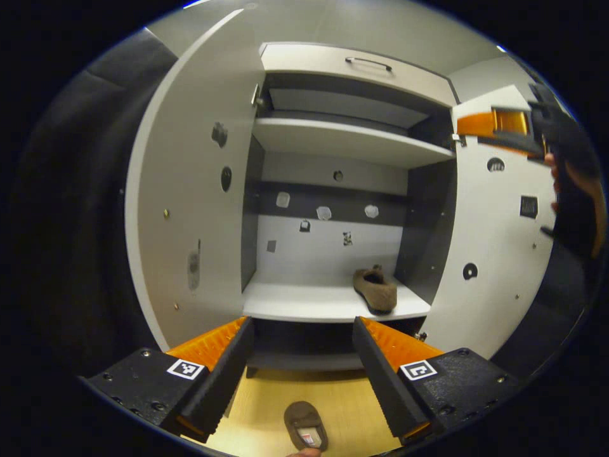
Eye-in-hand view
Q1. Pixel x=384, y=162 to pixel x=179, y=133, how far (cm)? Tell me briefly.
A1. That's roughly 52.4 centimeters.

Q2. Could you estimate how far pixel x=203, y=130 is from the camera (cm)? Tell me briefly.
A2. 17.1 centimeters.

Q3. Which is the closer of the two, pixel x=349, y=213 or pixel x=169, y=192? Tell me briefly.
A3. That would be pixel x=169, y=192.

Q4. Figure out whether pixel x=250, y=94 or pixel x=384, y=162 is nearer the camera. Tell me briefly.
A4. Closer: pixel x=250, y=94

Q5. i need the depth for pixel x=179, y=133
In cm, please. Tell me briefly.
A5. 13.3 centimeters, roughly.

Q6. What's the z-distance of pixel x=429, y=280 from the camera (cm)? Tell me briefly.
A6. Roughly 44.8 centimeters from the viewpoint.

